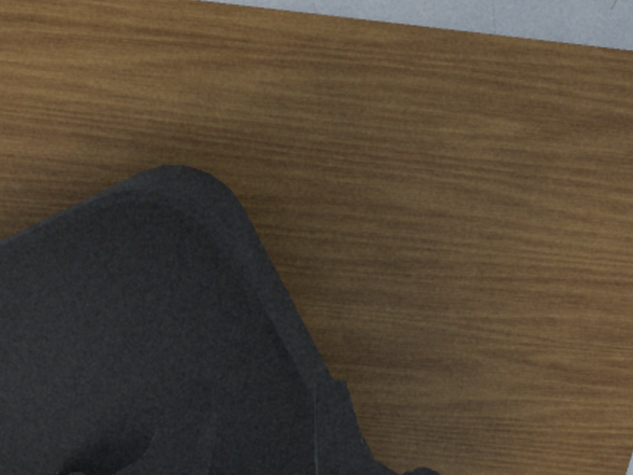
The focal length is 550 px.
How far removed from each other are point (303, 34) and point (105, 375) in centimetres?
13.8

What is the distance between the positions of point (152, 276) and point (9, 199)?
0.176 feet

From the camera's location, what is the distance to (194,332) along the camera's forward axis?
195mm

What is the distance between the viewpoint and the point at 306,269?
194mm

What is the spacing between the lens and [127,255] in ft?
0.612

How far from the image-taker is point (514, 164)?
18.7 cm

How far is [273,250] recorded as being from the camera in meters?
0.191

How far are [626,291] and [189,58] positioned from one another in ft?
0.571

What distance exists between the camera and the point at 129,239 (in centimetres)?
18.5

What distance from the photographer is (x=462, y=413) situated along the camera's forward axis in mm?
213

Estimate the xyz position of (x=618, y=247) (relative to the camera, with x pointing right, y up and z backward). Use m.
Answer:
(0.108, -0.003, -0.197)

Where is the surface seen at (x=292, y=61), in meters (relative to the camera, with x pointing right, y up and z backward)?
(-0.008, 0.056, -0.174)

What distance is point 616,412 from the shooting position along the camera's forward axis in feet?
0.709

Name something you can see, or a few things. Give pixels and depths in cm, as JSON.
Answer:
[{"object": "tray", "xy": [81, 390], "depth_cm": 20.0}]
